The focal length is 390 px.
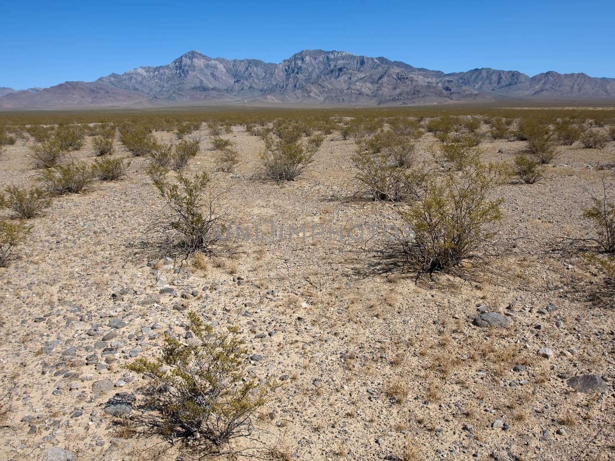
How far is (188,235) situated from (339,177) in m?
6.87

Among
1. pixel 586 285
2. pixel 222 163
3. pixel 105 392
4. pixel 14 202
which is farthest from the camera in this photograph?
pixel 222 163

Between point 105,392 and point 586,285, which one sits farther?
point 586,285

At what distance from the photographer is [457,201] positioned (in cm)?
626

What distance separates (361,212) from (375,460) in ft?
21.6

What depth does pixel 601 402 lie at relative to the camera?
365 cm

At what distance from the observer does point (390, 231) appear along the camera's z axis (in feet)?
26.9

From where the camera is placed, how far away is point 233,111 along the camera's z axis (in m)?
80.2

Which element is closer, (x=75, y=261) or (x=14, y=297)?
(x=14, y=297)

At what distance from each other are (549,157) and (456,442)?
14.2 meters

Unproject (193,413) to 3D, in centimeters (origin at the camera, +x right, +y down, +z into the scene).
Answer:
(-97, 157, 335)

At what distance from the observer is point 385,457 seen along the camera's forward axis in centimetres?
329

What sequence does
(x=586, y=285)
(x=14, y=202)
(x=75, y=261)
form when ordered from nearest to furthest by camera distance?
(x=586, y=285), (x=75, y=261), (x=14, y=202)

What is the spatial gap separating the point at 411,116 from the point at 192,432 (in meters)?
41.9

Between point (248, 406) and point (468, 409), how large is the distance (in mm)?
2081

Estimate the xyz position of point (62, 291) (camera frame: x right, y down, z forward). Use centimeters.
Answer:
(-362, 91, 582)

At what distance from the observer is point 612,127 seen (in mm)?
23666

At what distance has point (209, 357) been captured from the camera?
4.40 metres

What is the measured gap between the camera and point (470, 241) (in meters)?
6.15

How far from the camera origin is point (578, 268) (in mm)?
6158

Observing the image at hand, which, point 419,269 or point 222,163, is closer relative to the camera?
point 419,269

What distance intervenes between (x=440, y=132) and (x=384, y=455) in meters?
22.0

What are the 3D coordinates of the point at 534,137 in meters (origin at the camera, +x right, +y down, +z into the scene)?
(9.96, -4.08, 16.91)
